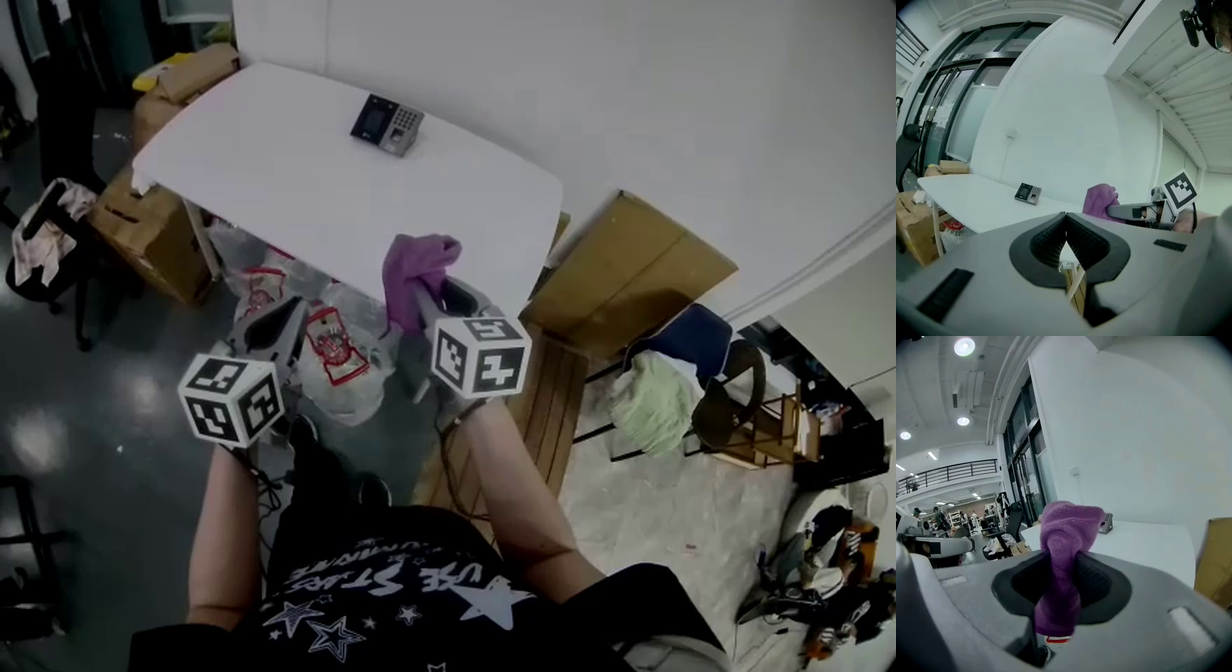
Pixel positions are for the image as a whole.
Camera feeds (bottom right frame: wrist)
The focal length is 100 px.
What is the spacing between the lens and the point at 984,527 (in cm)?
357.0

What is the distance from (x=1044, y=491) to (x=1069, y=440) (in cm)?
146.5

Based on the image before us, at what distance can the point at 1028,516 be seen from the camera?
11.221 ft

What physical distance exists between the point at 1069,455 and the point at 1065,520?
1.10m

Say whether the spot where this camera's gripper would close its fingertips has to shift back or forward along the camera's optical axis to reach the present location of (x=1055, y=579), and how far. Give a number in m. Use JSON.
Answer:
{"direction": "back", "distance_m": 0.018}

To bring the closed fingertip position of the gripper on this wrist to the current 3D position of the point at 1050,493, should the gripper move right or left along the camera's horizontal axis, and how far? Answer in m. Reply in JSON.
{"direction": "left", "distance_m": 0.283}

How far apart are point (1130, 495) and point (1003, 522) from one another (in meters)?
5.35

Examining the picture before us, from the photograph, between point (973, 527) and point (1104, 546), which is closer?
point (1104, 546)

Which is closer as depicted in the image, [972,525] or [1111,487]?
[1111,487]

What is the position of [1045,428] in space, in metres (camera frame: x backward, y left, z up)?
(-1.196, 0.258, 1.082)

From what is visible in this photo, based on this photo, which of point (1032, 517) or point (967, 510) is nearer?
point (1032, 517)

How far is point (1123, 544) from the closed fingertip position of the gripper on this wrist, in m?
0.47

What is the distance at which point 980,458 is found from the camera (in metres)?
4.36

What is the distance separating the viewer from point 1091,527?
0.11 metres

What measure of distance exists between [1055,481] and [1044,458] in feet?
3.38

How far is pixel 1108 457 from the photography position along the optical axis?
74.5 centimetres

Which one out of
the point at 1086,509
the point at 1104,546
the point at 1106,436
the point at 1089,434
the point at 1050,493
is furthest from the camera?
the point at 1050,493

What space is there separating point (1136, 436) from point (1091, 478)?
514 mm

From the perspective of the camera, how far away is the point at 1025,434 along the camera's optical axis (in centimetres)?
216.4

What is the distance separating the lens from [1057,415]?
990 millimetres

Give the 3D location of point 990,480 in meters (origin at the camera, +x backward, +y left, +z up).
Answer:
(-4.787, 4.163, 1.330)

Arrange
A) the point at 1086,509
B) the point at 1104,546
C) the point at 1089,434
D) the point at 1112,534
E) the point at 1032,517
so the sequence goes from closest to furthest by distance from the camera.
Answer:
the point at 1086,509, the point at 1104,546, the point at 1112,534, the point at 1089,434, the point at 1032,517

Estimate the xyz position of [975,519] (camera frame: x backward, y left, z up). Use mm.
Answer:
(-4272, 4789, -858)

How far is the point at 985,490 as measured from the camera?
4855mm

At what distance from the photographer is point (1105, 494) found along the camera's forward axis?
2.795 ft

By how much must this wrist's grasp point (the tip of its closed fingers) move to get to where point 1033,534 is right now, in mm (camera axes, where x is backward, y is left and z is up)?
(-742, 255, -217)

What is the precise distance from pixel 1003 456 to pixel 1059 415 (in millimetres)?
4535
